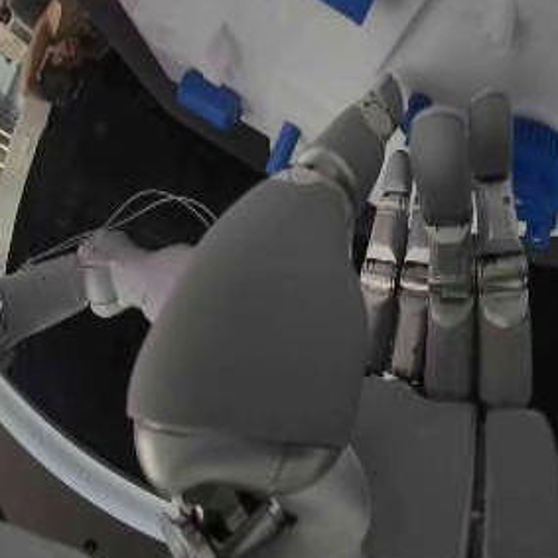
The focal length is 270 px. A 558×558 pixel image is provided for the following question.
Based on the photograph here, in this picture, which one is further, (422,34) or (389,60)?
(389,60)

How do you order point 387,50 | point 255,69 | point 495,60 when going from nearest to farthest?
1. point 495,60
2. point 387,50
3. point 255,69

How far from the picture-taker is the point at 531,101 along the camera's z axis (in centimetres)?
6.3

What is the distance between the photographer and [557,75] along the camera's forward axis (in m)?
0.046

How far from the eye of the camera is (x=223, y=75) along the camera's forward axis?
0.189 m

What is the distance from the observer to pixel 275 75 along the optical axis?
163 mm

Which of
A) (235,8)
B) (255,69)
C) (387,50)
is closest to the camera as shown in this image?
(387,50)

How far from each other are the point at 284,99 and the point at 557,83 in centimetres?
17.7

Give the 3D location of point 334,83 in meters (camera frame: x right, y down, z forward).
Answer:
(0.029, -0.088, 0.133)

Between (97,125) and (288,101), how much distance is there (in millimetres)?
1078

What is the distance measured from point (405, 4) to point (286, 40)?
7.7 centimetres

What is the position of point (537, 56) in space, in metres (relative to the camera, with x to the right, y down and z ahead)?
(0.084, -0.057, 0.047)

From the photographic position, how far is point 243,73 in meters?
0.187

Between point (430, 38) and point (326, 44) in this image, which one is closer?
point (430, 38)

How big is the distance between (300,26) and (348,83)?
37 mm

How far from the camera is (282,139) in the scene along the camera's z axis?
194mm

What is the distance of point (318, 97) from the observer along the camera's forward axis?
15.5cm

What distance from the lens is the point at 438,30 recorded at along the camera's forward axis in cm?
6.7

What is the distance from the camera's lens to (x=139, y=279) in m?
0.413

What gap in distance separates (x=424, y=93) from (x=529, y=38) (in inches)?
2.36

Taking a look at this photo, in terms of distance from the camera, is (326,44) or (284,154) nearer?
(326,44)

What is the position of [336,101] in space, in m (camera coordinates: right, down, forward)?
(0.033, -0.088, 0.148)
